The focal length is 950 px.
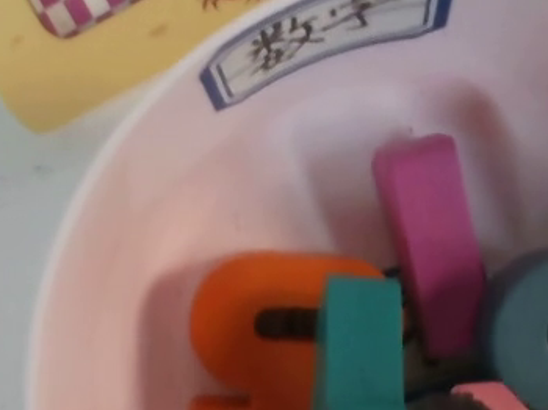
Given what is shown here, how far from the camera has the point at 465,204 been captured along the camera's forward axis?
0.531 ft

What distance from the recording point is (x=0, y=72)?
0.168 m

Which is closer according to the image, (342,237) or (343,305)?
(343,305)

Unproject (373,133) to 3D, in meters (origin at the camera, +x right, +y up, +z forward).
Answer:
(0.018, 0.013, 0.171)

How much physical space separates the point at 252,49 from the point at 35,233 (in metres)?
0.060

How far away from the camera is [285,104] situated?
0.539 ft

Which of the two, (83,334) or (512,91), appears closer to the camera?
(83,334)

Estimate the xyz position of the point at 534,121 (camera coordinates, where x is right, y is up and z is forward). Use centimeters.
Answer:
(4.5, 1.4, 16.6)

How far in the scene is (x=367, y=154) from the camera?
0.563 ft

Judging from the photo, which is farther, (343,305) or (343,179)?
(343,179)

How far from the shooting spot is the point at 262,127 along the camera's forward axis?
16.6 centimetres

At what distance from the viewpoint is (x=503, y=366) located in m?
0.156

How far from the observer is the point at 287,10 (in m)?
0.129

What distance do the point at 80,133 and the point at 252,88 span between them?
0.038 metres

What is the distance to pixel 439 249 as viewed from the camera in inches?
6.36

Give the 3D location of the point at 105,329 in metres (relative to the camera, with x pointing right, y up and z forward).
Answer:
(-0.026, -0.019, 0.147)

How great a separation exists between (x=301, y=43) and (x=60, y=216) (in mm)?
58

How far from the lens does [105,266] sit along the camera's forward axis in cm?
14.5

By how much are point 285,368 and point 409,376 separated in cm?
2.5

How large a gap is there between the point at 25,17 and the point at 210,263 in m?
0.053
